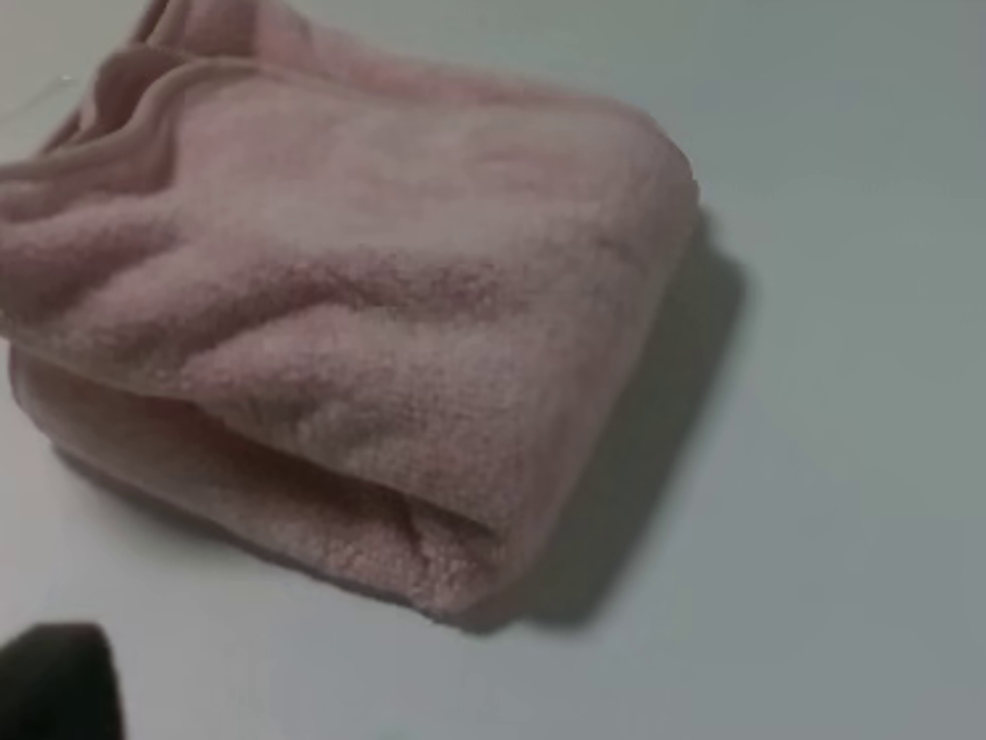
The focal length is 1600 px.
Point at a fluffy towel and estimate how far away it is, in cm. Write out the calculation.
Position in the image: (318, 286)
Edges: (39, 153), (612, 400)
Size in the image = sqrt((612 - 39)^2 + (400 - 153)^2) = 624 px
Physical size ≈ 16.7 cm
Depth = focal length * physical size / size in the image = 1600 * 16.7 / 624 = 42.8 cm
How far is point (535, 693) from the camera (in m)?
0.42
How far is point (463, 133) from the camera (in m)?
0.51
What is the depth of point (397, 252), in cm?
43.1
